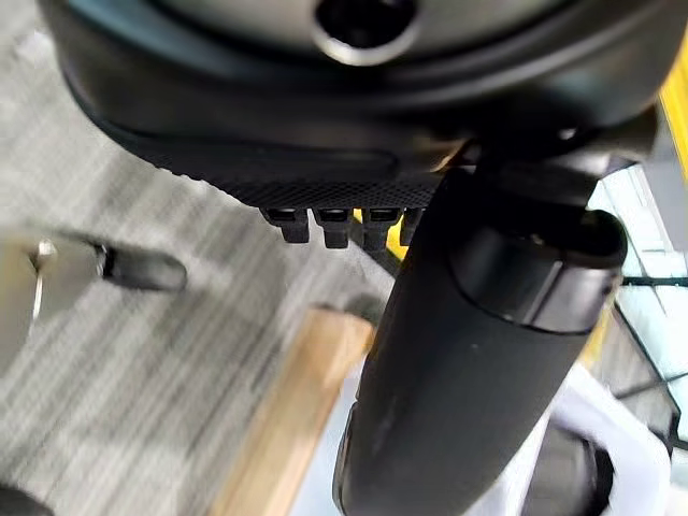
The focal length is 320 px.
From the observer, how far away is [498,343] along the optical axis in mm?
55

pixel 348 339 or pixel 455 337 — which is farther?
pixel 348 339

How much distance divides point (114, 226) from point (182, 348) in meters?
0.215

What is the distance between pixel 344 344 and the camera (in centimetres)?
47.6

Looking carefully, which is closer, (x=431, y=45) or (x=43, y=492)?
(x=431, y=45)

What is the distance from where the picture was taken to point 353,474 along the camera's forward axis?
0.242 feet

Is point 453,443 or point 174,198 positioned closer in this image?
point 453,443

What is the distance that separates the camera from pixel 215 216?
0.552 m

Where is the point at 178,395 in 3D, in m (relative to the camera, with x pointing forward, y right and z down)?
(0.536, -0.297, 0.203)

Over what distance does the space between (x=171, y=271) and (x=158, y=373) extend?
0.541 ft

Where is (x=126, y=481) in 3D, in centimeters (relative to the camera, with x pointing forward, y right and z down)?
(50.6, -36.5, 32.8)

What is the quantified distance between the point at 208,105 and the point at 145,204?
0.557m

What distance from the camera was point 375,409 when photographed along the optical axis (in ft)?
0.219

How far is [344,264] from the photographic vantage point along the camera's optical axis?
677 millimetres

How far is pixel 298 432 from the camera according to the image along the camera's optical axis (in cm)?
46.7

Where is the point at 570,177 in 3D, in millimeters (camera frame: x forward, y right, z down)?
(55, 35, -16)

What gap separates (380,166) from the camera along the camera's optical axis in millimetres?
61

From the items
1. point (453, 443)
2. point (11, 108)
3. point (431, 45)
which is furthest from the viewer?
point (11, 108)

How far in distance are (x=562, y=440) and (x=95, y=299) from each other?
67.0cm

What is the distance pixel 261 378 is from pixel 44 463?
1.040ft

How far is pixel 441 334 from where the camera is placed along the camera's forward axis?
0.187 feet

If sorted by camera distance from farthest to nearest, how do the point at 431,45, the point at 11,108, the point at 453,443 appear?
the point at 11,108
the point at 453,443
the point at 431,45

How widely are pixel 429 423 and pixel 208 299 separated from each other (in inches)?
21.97
